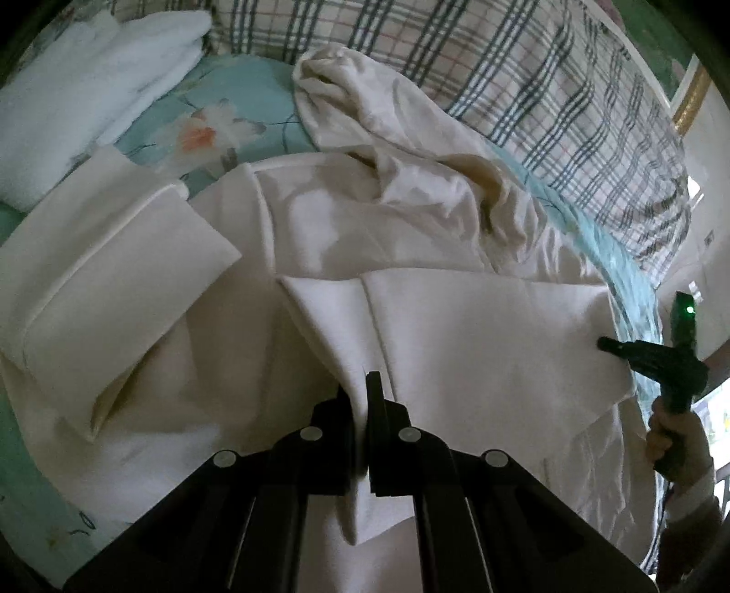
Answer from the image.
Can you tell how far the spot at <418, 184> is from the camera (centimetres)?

The camera is 19.6 centimetres from the spot at <418, 184>.

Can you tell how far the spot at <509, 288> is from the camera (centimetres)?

The camera is 20.7 centimetres from the spot at <509, 288>.

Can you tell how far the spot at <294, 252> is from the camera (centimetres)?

The camera is 15.2 centimetres from the spot at <294, 252>.

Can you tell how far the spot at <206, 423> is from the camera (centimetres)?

The camera is 10.4 centimetres from the spot at <206, 423>.

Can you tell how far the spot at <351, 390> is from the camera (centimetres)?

The camera is 9.9 centimetres from the spot at <351, 390>.

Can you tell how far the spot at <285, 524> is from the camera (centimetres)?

The camera is 4.6 centimetres from the spot at <285, 524>.

